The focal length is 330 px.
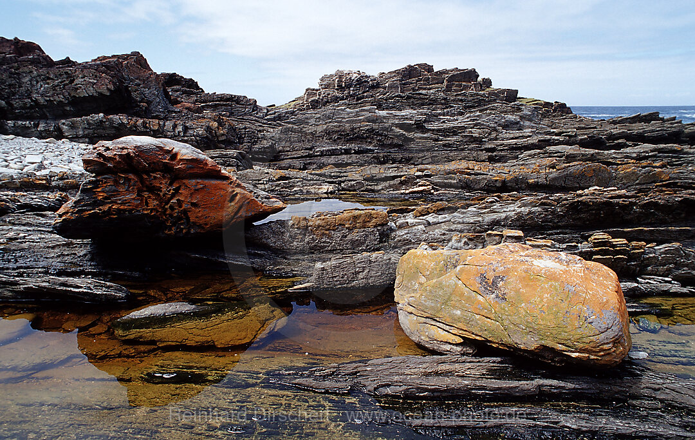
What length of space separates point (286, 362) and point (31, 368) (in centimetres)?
383

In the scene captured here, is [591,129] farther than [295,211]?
Yes

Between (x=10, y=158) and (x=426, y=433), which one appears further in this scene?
(x=10, y=158)

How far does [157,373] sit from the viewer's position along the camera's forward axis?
4941 mm

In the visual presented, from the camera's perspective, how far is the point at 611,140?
2328 cm

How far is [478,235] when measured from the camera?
8250 millimetres

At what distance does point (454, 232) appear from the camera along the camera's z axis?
8.80 meters

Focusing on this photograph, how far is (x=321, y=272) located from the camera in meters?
7.70

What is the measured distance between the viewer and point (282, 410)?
4.25 metres

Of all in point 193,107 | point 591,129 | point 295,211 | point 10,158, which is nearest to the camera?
point 295,211

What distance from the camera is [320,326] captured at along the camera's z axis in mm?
6535

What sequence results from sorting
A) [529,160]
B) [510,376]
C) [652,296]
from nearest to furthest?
[510,376], [652,296], [529,160]

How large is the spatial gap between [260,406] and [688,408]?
5409 mm

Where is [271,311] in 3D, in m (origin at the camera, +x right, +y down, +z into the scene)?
(-1.58, 1.91, 6.88)

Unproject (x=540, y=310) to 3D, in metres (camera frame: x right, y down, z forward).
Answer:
(2.66, 1.24, 4.52)

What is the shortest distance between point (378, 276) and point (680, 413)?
16.6 feet

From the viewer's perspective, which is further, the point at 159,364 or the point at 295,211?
the point at 295,211

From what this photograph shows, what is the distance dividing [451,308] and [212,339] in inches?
162

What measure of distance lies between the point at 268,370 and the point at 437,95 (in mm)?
31563

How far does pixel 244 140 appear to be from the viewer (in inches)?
1082

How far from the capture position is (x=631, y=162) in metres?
16.7

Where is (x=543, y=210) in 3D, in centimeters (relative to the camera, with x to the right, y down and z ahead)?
(531, -24, 889)

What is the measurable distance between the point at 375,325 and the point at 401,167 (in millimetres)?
14608
